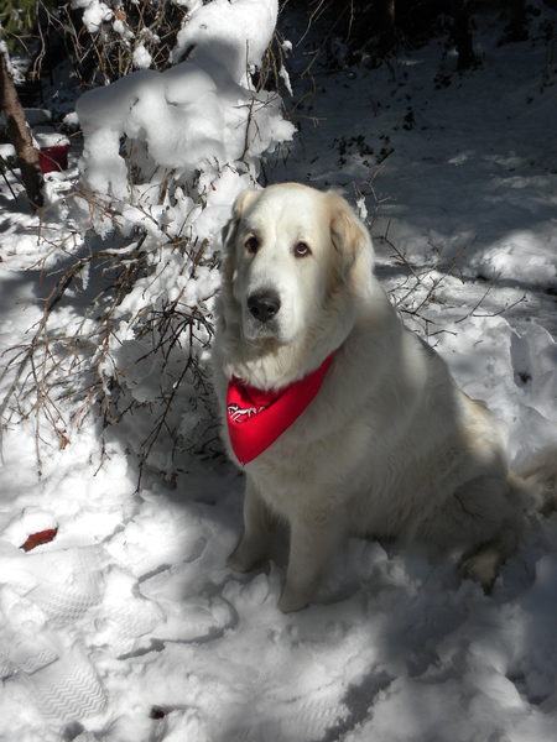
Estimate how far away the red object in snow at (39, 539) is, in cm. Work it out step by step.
Endpoints: (20, 546), (57, 530)
True size: about 19.0 cm
Size in pixels = sqrt((57 - 20)^2 + (546 - 530)^2) = 40 px
Focal length: about 540 px
Depth = focal length * true size / size in pixels = 540 * 19.0 / 40 = 256.5 cm
